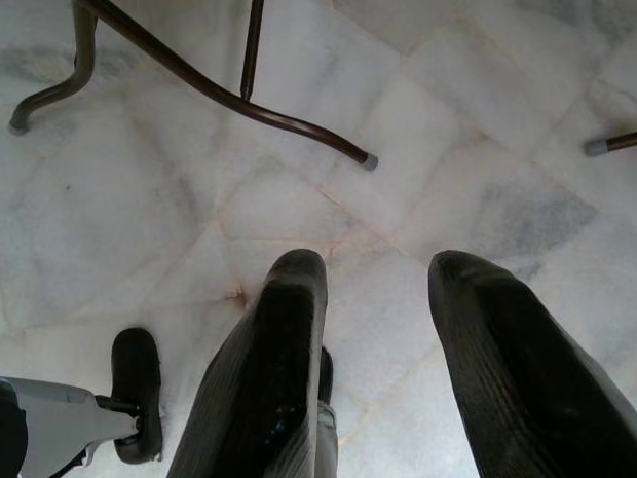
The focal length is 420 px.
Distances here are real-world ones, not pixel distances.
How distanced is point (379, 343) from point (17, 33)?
89.5 cm

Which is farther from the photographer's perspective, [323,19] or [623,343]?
[323,19]

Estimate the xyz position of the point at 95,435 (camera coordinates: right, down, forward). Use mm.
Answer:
(-245, 215, 453)

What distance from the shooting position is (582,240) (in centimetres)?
66.8

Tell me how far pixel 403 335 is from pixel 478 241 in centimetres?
19.7

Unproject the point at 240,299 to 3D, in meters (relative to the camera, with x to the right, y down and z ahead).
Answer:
(-0.124, 0.098, 0.664)

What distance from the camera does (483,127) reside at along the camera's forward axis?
71.6cm

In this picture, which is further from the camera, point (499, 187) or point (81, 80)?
point (499, 187)

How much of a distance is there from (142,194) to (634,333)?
0.821 meters

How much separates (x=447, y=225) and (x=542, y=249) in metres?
0.157

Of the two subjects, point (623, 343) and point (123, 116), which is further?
point (123, 116)

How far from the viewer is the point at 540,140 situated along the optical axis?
70.9 centimetres

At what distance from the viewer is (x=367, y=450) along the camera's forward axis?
616mm

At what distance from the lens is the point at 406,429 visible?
2.030 feet

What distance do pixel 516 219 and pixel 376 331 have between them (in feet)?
0.969

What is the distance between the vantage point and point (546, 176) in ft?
2.275

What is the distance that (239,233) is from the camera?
684 millimetres

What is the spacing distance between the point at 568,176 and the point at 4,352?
970 mm

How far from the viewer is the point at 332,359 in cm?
64.3

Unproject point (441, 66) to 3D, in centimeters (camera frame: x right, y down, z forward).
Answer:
(22.3, -31.3, 74.5)

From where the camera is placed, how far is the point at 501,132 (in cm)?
71.4
